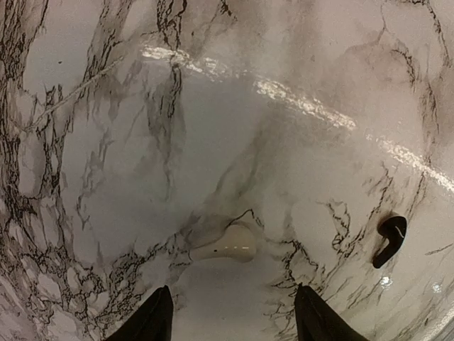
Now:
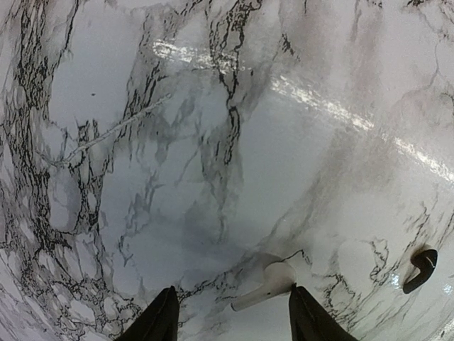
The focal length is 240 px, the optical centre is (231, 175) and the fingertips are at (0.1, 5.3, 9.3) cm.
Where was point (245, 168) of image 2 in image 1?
[187, 120]
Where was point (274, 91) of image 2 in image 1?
[213, 49]
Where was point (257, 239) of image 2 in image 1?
[203, 196]
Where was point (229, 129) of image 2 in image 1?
[172, 84]
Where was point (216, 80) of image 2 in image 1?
[161, 42]
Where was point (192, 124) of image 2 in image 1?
[140, 82]
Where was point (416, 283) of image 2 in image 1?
[386, 255]
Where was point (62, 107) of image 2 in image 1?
[34, 76]
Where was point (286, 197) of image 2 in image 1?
[229, 150]
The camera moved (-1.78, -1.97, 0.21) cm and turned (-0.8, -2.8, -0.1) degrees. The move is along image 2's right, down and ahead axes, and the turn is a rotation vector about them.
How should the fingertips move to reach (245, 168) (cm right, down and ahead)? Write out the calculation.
Match in image 1: (187, 120)
Lens distortion: small
With the camera's turn undone = (187, 120) rotated by (0.8, 2.8, 0.1) degrees = (199, 117)
Disparity in y = 117 − 168 = -51 px
Pixels from centre = 117 − 175 = -58 px
Depth = (focal length × move down − pixels from centre × move ahead) ÷ disparity = (240 × (-1.97) − (-58) × 0.21) ÷ (-51) = (-472.8 − (-12.18)) ÷ (-51) = -460.62 ÷ (-51) = 9.0 cm
Right of the camera = (x − centre x) × depth ÷ focal length = (245 − 231) × 9.0 ÷ 240 = 0.5 cm
Down from the camera = (y − centre y) × depth ÷ focal length = (168 − 175) × 9.0 ÷ 240 = -0.3 cm
From the fingertips = (right, down, depth) − fingertips = (0.5, -0.3, 9.0) − (0.1, 5.3, 9.3) = (0.4, -5.6, -0.3) cm
If I closed now, would that point be between the fingertips? no
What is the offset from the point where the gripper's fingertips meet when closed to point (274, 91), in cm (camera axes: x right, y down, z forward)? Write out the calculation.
Match in image 1: (213, 49)
Lens distortion: too large to triangulate
Estimated depth ≈ 7.9 cm
Right of the camera ≈ 1.5 cm
Down from the camera ≈ -2.9 cm
From the fingertips = (right, down, depth) − fingertips = (1.5, -2.9, 7.9) − (0.1, 5.3, 9.3) = (1.4, -8.2, -1.4) cm
If I closed now, would that point be between the fingertips? no
